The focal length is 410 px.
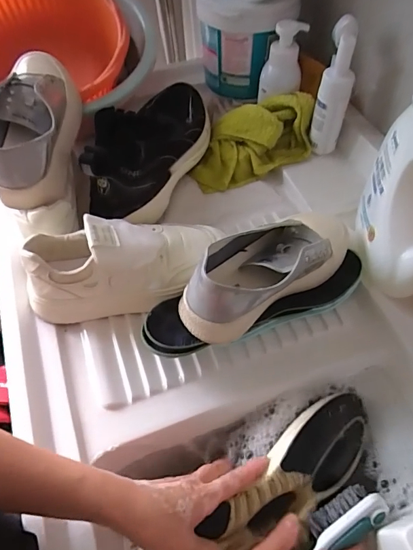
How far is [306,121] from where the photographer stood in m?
0.68

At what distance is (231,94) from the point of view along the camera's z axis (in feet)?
2.56

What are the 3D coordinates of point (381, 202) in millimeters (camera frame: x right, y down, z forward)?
(213, -89, 501)

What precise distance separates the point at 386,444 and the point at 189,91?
63.0 centimetres

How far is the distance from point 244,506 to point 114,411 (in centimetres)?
17.4

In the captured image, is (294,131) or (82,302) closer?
(82,302)

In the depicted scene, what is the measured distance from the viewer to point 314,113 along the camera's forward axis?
65.9 centimetres

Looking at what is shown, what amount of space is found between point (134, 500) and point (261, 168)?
521 mm

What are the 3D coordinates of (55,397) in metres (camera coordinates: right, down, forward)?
(-0.175, 0.142, 0.477)

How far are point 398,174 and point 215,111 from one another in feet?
1.43

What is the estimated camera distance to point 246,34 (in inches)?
26.11

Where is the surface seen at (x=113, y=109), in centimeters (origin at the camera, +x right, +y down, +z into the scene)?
(-14.0, -24.9, 62.0)

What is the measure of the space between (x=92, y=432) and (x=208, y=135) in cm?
50.7

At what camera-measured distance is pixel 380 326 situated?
532 millimetres

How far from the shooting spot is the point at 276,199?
655mm

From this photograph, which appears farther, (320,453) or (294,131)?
(294,131)

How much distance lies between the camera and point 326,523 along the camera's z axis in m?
0.42

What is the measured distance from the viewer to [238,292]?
417 millimetres

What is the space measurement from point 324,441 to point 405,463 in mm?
101

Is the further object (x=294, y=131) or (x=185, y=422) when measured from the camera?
(x=294, y=131)

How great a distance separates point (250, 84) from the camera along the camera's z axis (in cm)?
74.8

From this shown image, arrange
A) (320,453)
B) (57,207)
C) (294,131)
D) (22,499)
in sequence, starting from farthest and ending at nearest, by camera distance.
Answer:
(294,131), (57,207), (320,453), (22,499)

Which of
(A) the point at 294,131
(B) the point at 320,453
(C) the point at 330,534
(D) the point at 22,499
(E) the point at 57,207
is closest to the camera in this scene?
(D) the point at 22,499
